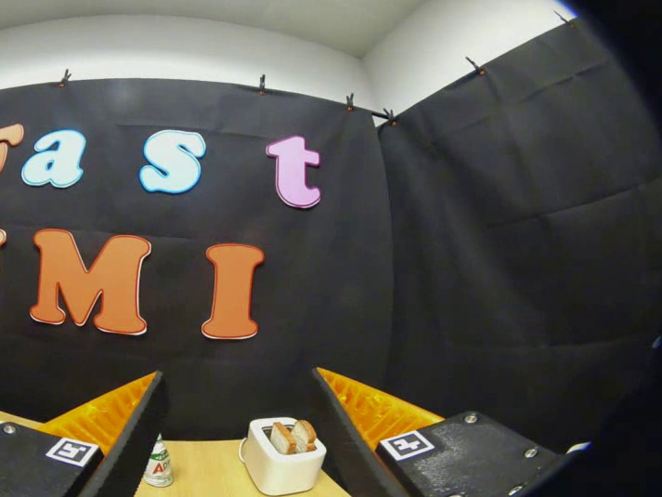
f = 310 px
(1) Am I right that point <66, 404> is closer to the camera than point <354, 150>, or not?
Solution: Yep.
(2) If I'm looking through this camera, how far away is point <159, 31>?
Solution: 108.9 centimeters.
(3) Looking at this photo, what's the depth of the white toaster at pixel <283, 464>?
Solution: 40.1 centimeters.
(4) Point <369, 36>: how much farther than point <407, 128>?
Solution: 74.4 centimeters.
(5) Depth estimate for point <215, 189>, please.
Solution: 81.6 centimeters.
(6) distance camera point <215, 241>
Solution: 79.5 centimeters.
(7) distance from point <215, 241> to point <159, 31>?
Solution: 160.4 centimeters.
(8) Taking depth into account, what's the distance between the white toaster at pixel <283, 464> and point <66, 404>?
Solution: 69.7 centimeters.
